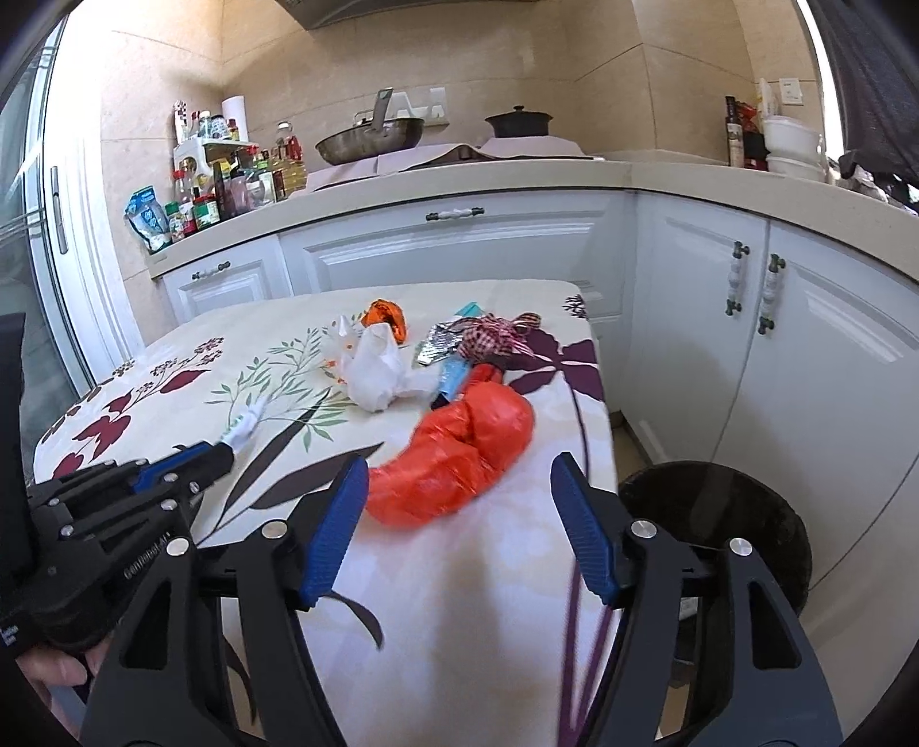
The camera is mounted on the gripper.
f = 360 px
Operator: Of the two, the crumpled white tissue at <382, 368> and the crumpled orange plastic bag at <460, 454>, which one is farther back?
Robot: The crumpled white tissue, I'd say.
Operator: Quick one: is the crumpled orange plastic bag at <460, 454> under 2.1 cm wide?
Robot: No
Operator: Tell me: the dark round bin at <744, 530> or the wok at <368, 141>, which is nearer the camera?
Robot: The dark round bin is in front.
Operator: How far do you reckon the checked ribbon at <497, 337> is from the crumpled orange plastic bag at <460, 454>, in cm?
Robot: approx 13.8 cm
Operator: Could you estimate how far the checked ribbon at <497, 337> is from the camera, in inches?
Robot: About 10.6 in.
